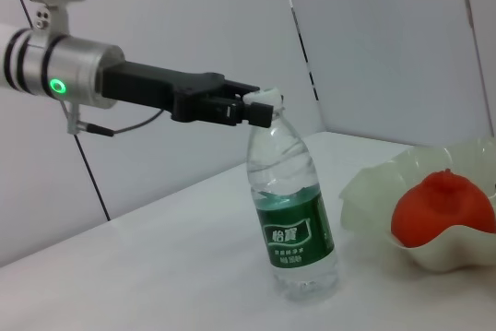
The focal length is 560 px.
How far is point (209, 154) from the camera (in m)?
0.932
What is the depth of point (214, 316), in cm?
51.1
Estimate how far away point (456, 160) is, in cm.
60.9
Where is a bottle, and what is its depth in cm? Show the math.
Position in the image: (281, 170)
Opposite edges: (261, 90), (311, 296)
Size in pixels = sqrt((311 - 261)^2 + (296 - 90)^2) = 212 px
Physical size: about 18.5 cm
Distance from the camera = focal length * physical size / size in pixels = 560 * 18.5 / 212 = 48.9 cm
